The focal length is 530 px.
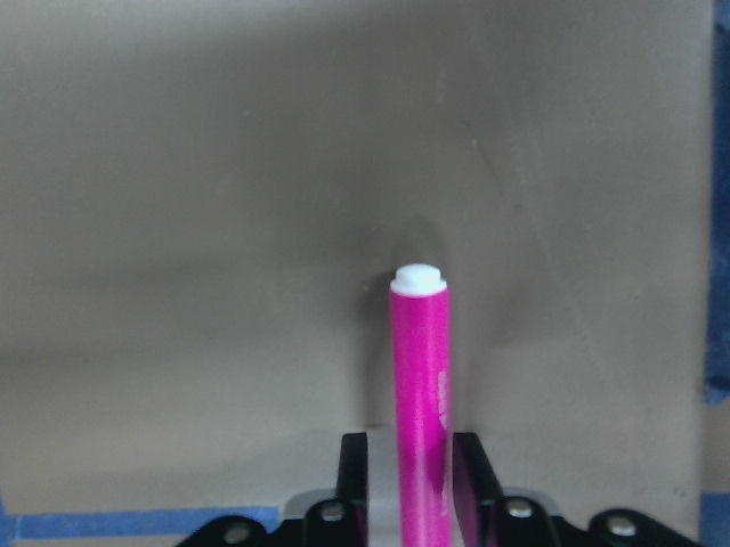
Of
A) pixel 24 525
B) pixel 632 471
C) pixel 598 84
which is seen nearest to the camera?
pixel 598 84

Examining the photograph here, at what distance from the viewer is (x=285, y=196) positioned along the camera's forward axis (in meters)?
0.148

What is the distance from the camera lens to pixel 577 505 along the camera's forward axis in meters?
0.162

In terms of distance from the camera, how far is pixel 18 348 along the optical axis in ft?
0.545

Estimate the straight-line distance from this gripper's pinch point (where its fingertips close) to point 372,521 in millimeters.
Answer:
26

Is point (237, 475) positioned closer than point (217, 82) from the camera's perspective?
No

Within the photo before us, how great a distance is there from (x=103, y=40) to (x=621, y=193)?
14.5 centimetres

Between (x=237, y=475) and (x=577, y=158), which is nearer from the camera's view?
(x=577, y=158)

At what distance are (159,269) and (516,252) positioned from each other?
10.3 centimetres

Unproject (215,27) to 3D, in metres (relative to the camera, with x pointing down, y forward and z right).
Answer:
(-0.065, 0.139, -0.040)

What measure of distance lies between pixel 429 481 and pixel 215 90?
4.84 inches

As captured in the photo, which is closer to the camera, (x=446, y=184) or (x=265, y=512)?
(x=446, y=184)

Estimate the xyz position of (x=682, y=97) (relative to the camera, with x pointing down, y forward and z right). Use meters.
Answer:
(-0.045, 0.133, 0.079)

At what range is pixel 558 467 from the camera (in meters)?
0.160

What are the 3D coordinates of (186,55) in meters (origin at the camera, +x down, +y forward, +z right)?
(-0.059, 0.141, -0.049)

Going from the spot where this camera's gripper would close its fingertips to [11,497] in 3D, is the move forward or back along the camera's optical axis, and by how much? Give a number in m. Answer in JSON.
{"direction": "forward", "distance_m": 0.020}

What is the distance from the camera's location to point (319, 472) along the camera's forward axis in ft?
0.549

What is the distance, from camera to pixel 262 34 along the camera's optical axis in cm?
13.8

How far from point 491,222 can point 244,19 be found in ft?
0.277

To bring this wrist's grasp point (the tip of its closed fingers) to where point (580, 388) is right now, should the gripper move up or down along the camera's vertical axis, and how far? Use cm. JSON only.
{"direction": "up", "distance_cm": 2.5}

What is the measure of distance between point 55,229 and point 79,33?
0.056 meters

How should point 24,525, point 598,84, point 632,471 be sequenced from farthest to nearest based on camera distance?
point 24,525, point 632,471, point 598,84

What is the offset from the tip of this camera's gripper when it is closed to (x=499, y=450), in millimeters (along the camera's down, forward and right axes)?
(-4, 0, 27)

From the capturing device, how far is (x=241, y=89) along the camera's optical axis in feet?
0.467

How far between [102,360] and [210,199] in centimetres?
6.3

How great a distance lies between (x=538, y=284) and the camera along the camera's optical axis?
14.7cm

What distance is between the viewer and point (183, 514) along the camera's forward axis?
17.5cm
